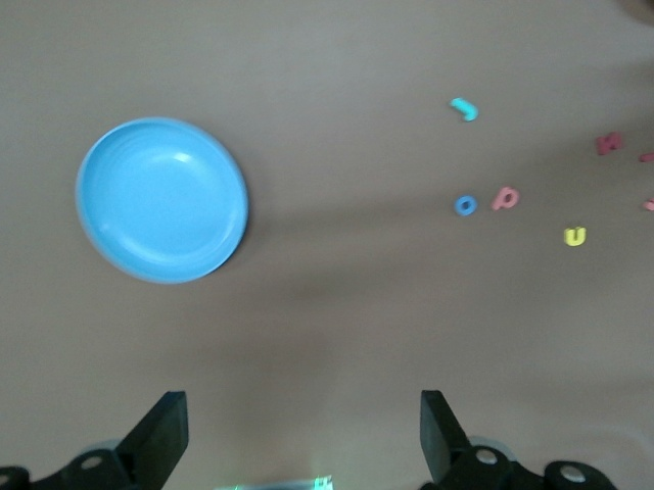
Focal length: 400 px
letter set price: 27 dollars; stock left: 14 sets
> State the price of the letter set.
27 dollars
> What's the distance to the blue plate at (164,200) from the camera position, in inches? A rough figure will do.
About 19 inches
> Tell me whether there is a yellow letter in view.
Yes, there is.
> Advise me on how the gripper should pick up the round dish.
Grip it gently by its raised rim and keep it level while lifting.
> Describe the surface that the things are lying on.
A plain, smooth greyish surface
